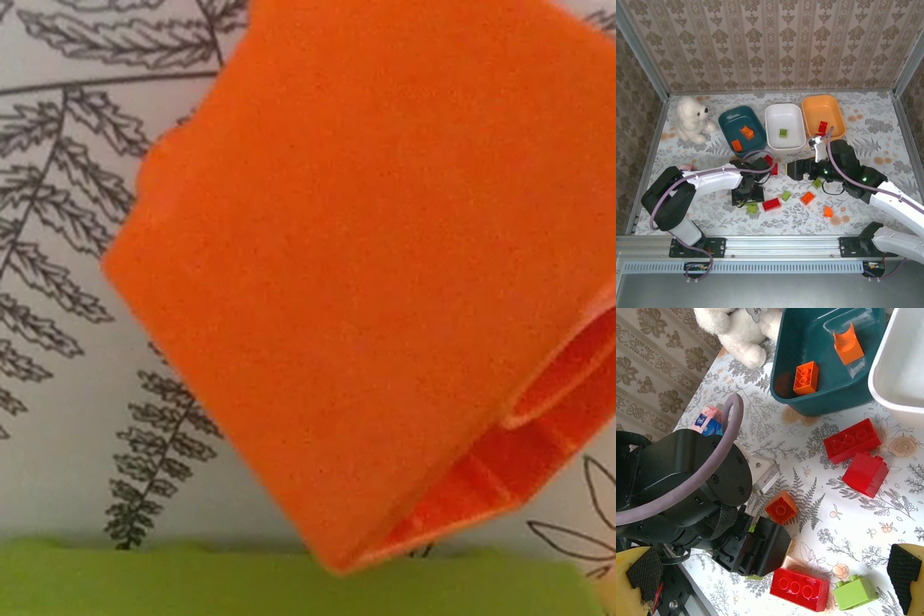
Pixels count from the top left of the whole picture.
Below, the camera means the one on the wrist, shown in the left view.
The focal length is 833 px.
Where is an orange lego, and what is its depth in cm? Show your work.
Location: (429, 209)
Endpoints: (213, 418), (599, 32)
Size in the image = sqrt((599 - 213)^2 + (418 - 32)^2) = 546 px
True size ≈ 3.1 cm
Distance = focal length * true size / size in the image = 833 * 3.1 / 546 = 4.7 cm
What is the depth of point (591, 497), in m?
0.084
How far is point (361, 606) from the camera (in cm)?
7.8
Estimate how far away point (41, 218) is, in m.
0.073
